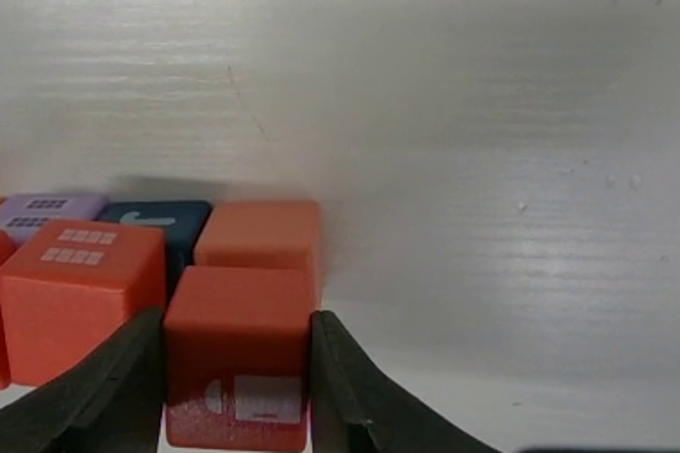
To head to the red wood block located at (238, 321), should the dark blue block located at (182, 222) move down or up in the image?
down
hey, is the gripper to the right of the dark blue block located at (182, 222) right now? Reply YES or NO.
YES
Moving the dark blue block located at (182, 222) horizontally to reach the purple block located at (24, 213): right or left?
left
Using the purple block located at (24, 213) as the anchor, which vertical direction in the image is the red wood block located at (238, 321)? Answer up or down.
down
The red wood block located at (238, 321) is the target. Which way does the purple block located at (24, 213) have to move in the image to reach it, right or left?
right
